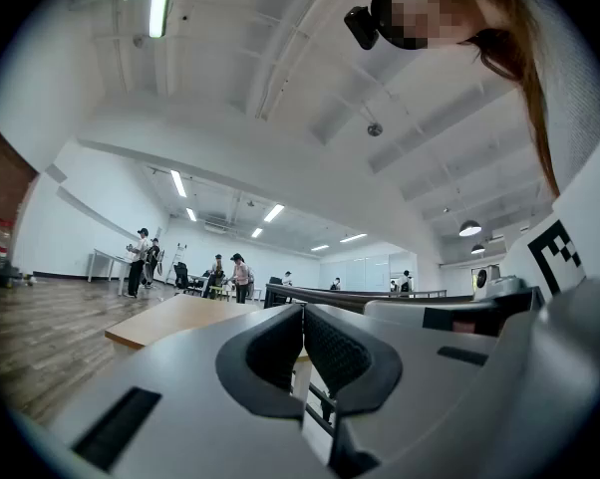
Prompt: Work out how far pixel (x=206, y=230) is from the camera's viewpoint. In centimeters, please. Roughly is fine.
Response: about 570cm

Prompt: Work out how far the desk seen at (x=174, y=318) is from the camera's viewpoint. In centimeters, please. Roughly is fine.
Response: about 63cm

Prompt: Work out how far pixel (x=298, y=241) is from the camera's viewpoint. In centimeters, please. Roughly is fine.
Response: about 648cm

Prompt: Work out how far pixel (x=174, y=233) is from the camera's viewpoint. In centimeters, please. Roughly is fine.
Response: about 507cm

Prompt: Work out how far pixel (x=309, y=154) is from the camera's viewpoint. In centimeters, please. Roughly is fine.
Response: about 236cm

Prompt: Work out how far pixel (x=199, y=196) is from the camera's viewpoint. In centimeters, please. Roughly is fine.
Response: about 454cm

